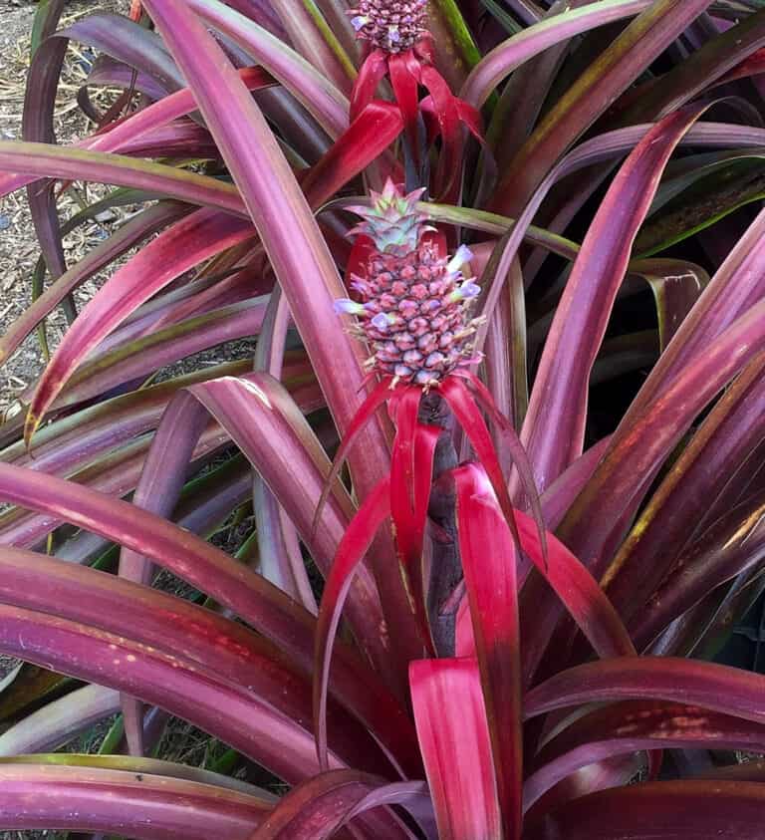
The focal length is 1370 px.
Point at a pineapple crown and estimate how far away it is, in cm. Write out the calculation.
Location: (391, 219)
Opposite edges: (347, 207), (431, 229)
Apparent size = sqrt((431 - 347)^2 + (229 - 207)^2) = 87 px
Actual size: about 5.0 cm
Distance from the camera = focal length * actual size / apparent size = 1370 * 5.0 / 87 = 78.7 cm
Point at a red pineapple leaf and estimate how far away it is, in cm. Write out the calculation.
Location: (338, 597)
Opposite edges: (320, 764), (385, 477)
Apparent size = sqrt((385 - 320)^2 + (764 - 477)^2) = 294 px
Actual size: about 18.0 cm
Distance from the camera = focal length * actual size / apparent size = 1370 * 18.0 / 294 = 83.9 cm
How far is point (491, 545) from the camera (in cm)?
85.3
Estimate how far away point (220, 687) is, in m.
0.986
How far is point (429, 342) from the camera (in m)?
0.784
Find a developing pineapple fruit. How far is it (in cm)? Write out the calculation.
Location: (409, 293)
Opposite edges: (385, 183), (431, 385)
Apparent size = sqrt((431 - 385)^2 + (385 - 183)^2) = 207 px
Actual size: about 11.9 cm
Distance from the camera = focal length * actual size / apparent size = 1370 * 11.9 / 207 = 78.8 cm
